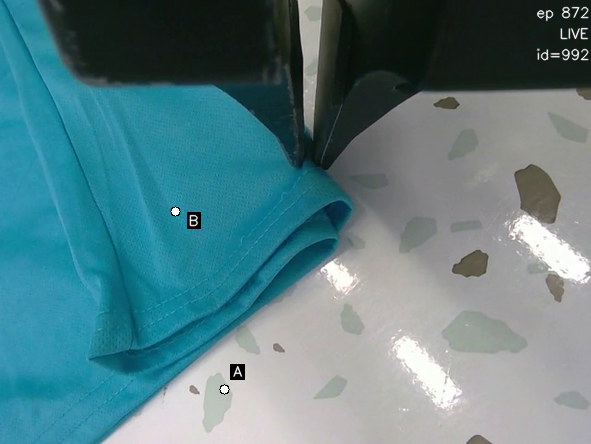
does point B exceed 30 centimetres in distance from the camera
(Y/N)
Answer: N.
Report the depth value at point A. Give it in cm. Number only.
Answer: 14.6
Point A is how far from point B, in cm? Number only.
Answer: 7.9
